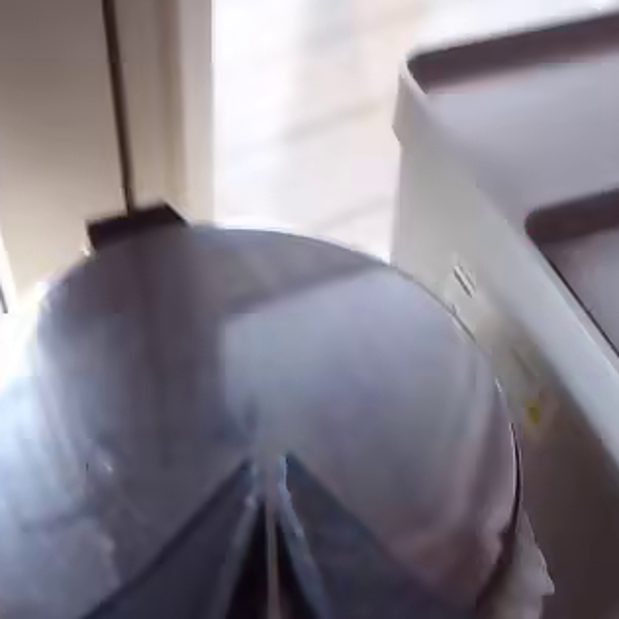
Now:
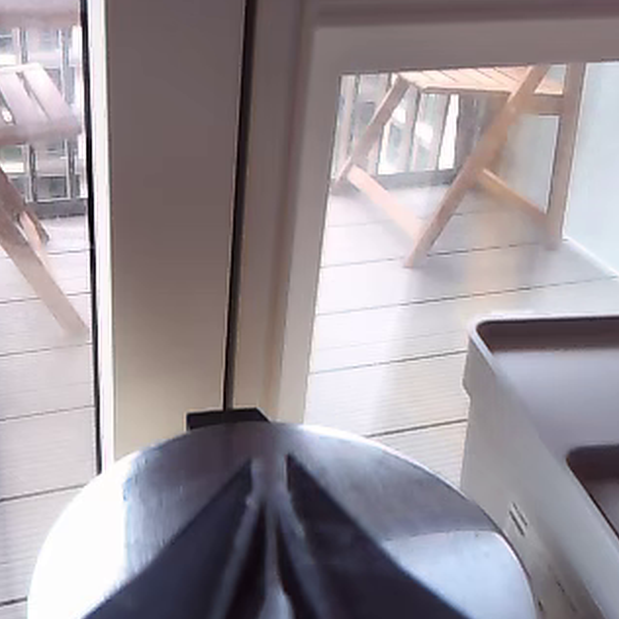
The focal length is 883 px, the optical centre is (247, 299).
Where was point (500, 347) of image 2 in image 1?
[432, 82]
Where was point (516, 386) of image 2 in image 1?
[455, 134]
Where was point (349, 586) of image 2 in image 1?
on the gripper
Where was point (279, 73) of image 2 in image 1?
out of view
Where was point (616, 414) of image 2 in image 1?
[569, 154]
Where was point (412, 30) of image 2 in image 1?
out of view
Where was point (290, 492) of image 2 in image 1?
on the gripper
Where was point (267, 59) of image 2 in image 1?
out of view
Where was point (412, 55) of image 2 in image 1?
out of view
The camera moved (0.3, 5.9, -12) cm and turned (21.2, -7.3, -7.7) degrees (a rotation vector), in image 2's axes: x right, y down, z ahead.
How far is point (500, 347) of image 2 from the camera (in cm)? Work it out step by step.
Same point in image 1: (432, 82)
Lens distortion: small
With the camera's turn undone = (432, 82) rotated by (-21.2, 7.3, 7.7) degrees = (556, 446)
Parallax in y = 446 − 347 = 99 px
Pixels from centre = 446 − 299 = 147 px
Depth = (focal length × move down − pixels from centre × move ahead) ÷ parallax = (883 × 5.9 − 147 × (-12)) ÷ 99 = (5209.7 − (-1764)) ÷ 99 = 6973.7 ÷ 99 = 70.4 cm
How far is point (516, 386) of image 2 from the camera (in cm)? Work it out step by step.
Same point in image 1: (455, 134)
Lens distortion: small
With the camera's turn undone = (455, 134) rotated by (-21.2, 7.3, 7.7) degrees = (579, 503)
Parallax in y = 503 − 386 = 117 px
Pixels from centre = 503 − 299 = 204 px
Depth = (focal length × move down − pixels from centre × move ahead) ÷ parallax = (883 × 5.9 − 204 × (-12)) ÷ 117 = (5209.7 − (-2448)) ÷ 117 = 7657.7 ÷ 117 = 65.5 cm
